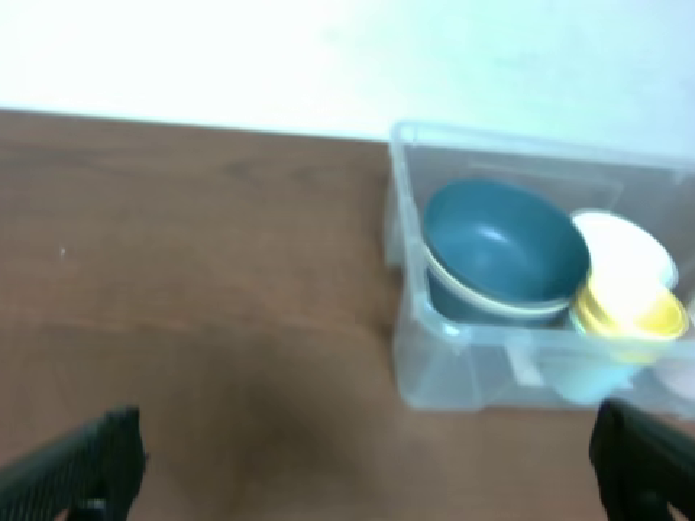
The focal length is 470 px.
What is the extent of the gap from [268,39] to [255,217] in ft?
0.759

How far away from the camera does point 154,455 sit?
351 millimetres

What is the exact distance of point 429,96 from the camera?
2.170ft

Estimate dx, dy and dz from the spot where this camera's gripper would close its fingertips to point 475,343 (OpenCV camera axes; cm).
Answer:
(8.2, 2.0, 20.8)

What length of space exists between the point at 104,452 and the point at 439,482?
1.106ft

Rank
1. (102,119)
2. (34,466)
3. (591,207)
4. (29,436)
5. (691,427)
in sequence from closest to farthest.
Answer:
(34,466) → (29,436) → (691,427) → (591,207) → (102,119)

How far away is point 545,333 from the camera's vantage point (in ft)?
1.021

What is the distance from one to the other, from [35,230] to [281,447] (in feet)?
1.124

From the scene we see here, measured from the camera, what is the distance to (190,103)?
641mm

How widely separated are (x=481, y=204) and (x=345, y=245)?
0.514 feet

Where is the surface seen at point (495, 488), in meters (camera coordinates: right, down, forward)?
(0.118, 0.182, 0.369)

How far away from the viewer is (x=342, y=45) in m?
0.603

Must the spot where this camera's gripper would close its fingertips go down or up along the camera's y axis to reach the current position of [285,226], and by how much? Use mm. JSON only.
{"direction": "up", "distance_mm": 73}

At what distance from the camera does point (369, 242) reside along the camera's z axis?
54.9 centimetres

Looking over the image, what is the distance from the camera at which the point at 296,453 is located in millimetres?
367

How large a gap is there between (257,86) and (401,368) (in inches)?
17.04

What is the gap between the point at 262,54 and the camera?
60.3 cm

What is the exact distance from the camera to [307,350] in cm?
43.4

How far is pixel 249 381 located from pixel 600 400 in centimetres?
31.3

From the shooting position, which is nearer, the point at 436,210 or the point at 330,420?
the point at 330,420

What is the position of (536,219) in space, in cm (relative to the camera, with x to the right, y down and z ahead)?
(19.9, -4.3, 49.0)

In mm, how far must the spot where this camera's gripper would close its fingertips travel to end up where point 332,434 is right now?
307

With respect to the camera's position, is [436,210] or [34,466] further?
[436,210]

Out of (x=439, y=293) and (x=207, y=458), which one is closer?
(x=207, y=458)

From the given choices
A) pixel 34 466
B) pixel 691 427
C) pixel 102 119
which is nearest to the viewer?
pixel 34 466

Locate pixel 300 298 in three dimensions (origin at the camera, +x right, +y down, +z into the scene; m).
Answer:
(-0.047, 0.039, 0.475)

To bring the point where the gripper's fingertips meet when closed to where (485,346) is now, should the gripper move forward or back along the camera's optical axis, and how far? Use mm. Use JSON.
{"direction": "forward", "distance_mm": 210}
